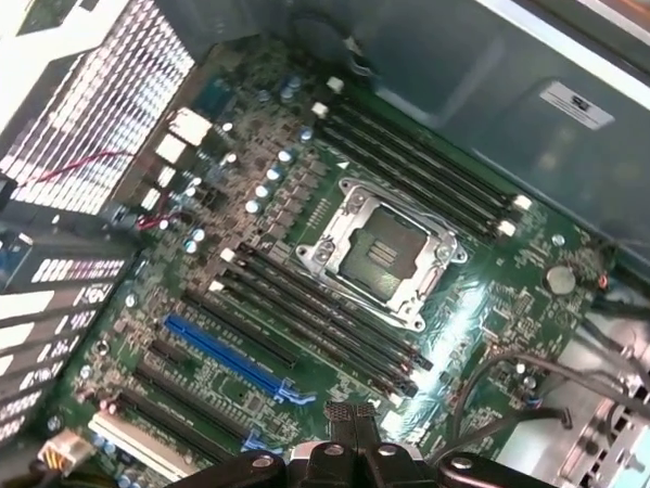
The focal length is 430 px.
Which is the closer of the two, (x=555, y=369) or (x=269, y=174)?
(x=555, y=369)

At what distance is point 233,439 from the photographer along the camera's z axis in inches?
11.39

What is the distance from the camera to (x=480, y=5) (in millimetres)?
154

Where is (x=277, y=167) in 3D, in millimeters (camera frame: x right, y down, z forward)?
(-33, -53, 299)

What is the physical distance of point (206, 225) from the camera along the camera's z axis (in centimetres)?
29.9

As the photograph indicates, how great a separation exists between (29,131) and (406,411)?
0.264 metres

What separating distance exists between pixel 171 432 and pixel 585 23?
1.035 ft

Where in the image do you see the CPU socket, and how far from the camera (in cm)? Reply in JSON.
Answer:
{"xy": [378, 249], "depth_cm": 29.5}

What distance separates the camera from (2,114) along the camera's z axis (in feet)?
0.493

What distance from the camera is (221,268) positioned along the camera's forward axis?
27.7 centimetres

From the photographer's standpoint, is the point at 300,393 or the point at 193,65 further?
the point at 300,393

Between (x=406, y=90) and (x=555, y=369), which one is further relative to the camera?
(x=406, y=90)

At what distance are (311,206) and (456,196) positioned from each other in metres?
0.100

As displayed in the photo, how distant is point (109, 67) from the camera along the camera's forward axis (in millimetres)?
200

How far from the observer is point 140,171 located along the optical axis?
0.277 meters

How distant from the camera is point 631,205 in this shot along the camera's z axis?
0.764 ft

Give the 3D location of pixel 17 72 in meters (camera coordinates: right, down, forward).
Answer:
(-0.107, -0.060, 0.151)

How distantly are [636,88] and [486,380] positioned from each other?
204 mm
